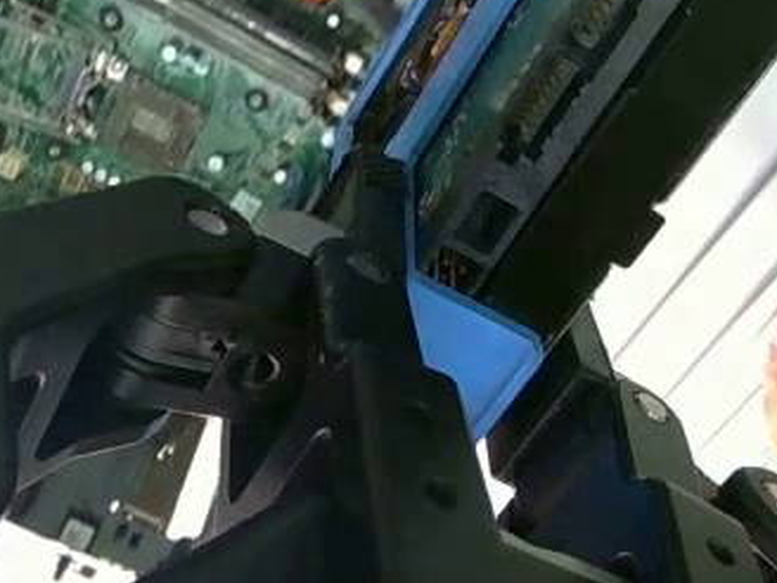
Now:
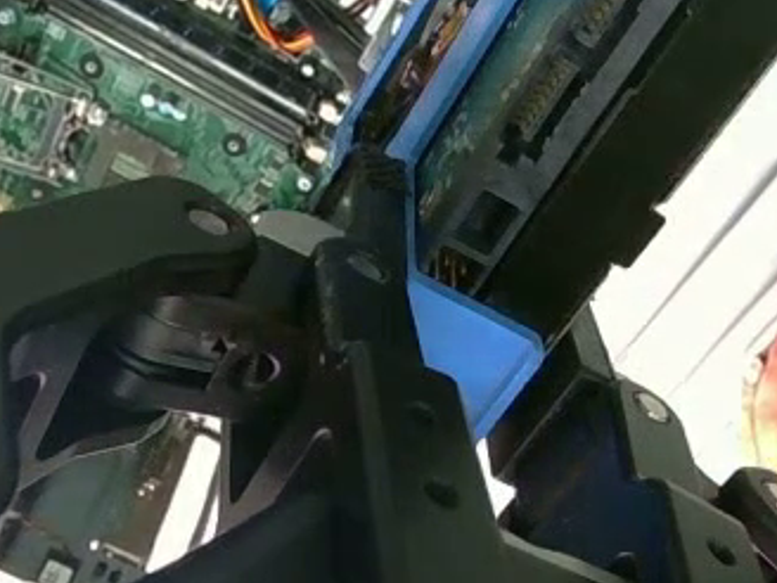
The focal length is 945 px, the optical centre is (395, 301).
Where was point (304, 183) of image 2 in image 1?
[327, 140]
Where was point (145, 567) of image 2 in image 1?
[164, 536]
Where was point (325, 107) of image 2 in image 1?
[351, 59]
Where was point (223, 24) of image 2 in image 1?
out of view
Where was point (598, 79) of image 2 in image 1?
moved
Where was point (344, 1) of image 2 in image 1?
out of view
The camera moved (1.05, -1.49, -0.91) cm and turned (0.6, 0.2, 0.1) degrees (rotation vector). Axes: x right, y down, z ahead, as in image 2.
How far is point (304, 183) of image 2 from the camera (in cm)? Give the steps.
Same point in image 1: (327, 140)
Lens distortion: small
Without the rotation = (327, 140) rotated by (-0.6, -0.2, -0.1) degrees = (324, 150)
Parallax in y = 150 - 183 = -33 px
Pixels from centre = 150 - 301 = -151 px
Depth = (focal length * move down - pixels from centre * move ahead) / parallax = (945 * (-1.49) - (-151) * (-0.91)) / (-33) = (-1408.05 - 137.41) / (-33) = -1545.46 / (-33) = 46.8 cm
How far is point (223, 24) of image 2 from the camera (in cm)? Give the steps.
Same point in image 1: out of view, so can't triangulate
Estimated depth: about 41.9 cm
